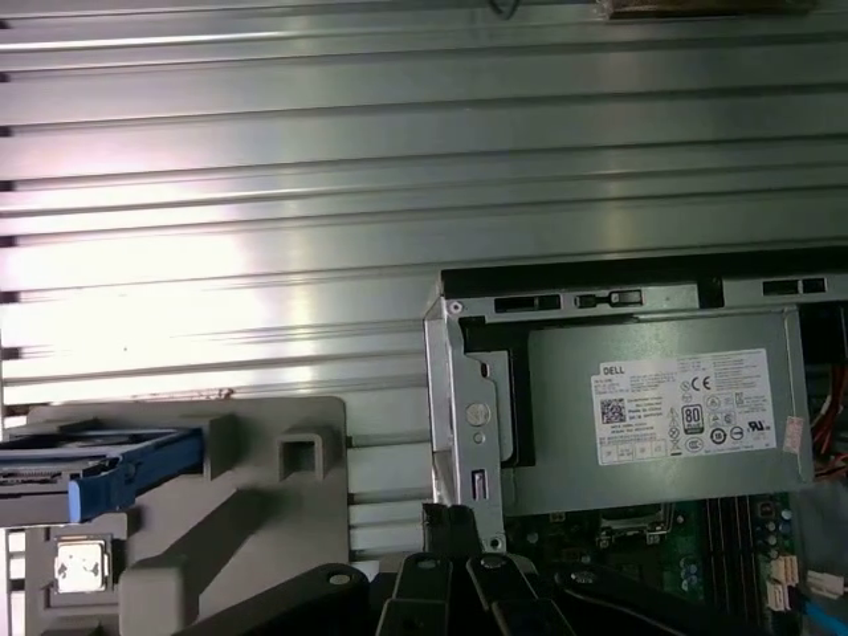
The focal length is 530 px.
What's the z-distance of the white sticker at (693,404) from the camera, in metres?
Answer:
0.22 m
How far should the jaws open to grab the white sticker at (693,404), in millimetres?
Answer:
41 mm
